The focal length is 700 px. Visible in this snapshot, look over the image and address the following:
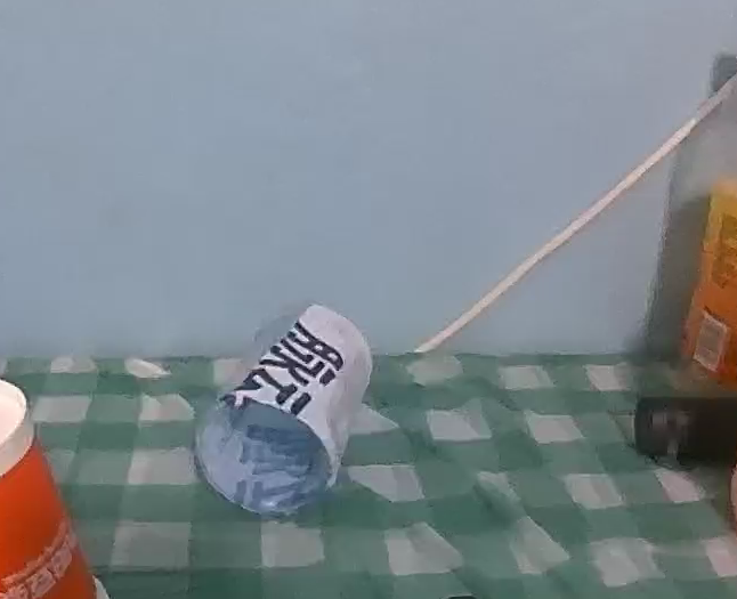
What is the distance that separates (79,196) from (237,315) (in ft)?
0.430

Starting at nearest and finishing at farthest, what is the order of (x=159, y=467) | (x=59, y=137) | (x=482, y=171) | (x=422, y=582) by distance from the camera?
(x=422, y=582)
(x=159, y=467)
(x=59, y=137)
(x=482, y=171)

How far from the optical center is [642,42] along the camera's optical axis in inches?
16.62

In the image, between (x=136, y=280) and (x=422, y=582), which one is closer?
(x=422, y=582)

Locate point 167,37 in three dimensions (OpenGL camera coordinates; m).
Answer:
(-0.110, 0.160, -0.390)

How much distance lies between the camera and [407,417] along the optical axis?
1.369 feet

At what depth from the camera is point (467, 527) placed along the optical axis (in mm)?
332

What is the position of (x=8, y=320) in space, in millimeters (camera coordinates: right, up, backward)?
(-247, -9, -445)

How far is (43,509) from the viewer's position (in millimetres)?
215

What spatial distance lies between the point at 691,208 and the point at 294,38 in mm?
293

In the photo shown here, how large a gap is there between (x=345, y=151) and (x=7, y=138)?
21.2 cm

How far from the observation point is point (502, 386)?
45.9 cm

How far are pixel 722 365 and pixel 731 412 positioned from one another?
4.5 cm

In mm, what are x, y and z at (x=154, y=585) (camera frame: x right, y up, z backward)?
(-91, -125, -280)

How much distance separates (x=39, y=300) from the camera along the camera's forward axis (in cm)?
44.4

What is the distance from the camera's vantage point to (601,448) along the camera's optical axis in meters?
0.404

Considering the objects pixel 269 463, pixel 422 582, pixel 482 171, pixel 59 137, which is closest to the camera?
pixel 422 582

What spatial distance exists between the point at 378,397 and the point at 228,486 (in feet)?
0.439

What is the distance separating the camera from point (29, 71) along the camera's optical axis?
15.10 inches

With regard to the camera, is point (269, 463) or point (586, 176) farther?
point (586, 176)

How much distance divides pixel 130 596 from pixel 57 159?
0.274 m

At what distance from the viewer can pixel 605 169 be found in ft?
1.489
